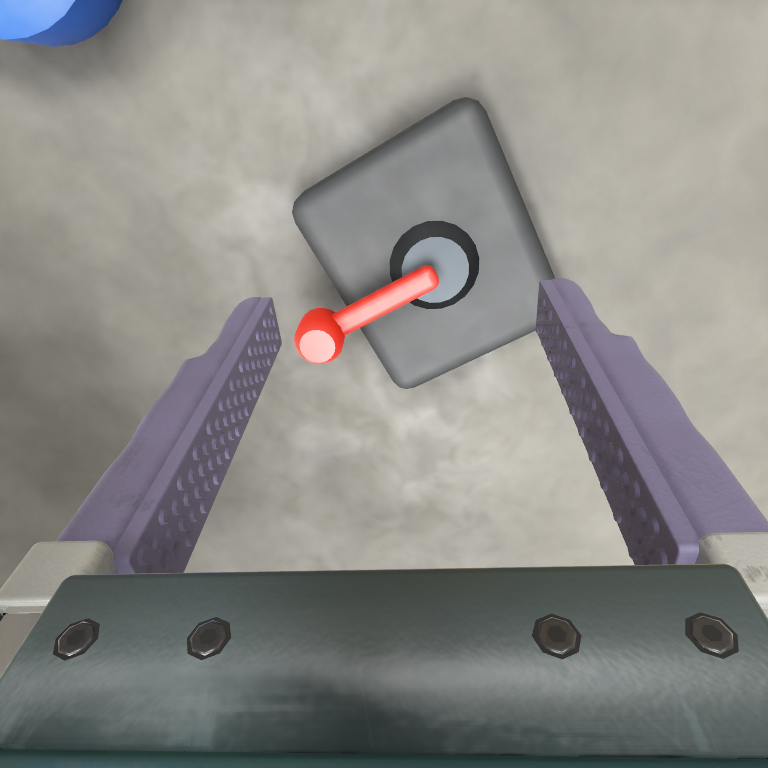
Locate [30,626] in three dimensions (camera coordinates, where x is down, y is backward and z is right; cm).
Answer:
(3.2, -7.1, -4.7)

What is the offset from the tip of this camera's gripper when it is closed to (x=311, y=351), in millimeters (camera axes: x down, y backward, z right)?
(4, -131, -47)

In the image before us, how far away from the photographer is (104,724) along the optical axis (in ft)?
0.168

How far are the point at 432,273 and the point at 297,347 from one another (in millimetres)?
86

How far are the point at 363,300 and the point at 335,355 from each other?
0.035 metres

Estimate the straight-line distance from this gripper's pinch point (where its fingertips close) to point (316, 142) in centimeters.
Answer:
18.3

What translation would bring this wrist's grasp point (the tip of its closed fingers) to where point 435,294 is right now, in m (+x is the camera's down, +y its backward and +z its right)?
(-0.029, -0.139, 0.023)

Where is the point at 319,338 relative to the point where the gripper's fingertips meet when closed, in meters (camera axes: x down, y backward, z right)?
(-0.003, -0.127, -0.042)

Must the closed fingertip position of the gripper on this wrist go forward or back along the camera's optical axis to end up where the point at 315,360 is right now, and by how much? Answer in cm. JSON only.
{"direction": "forward", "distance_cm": 13.4}

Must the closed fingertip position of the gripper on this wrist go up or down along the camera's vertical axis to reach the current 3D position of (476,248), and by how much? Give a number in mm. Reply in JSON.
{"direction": "up", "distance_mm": 54}

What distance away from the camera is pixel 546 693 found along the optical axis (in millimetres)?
50

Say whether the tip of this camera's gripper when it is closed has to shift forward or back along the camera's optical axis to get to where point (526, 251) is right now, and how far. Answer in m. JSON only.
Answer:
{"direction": "forward", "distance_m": 0.135}

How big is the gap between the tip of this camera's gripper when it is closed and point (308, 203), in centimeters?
15.6

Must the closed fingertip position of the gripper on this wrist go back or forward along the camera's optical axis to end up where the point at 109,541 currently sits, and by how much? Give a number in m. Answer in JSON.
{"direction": "back", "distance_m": 0.083}

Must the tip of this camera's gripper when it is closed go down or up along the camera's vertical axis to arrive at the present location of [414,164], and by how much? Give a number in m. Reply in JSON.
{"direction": "up", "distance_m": 0.094}

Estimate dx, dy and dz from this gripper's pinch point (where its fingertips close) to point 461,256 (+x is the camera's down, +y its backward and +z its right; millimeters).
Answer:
(-49, -128, 37)

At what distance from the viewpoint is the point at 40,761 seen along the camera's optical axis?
4.9 cm

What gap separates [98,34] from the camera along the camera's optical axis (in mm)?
279

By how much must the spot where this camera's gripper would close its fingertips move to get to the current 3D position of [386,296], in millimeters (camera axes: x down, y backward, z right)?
(-26, -128, -5)
